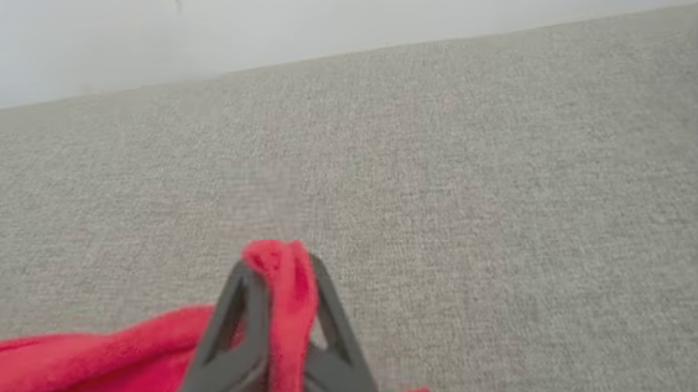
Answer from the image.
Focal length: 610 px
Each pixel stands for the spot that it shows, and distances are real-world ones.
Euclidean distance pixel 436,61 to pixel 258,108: 0.100m.
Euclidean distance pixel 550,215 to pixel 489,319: 0.052m.
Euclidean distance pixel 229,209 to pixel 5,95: 0.458m.
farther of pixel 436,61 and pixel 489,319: Pixel 436,61.
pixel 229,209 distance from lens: 0.239m.
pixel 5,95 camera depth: 0.578m.
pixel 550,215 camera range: 0.212m.
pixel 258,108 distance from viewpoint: 0.320m.
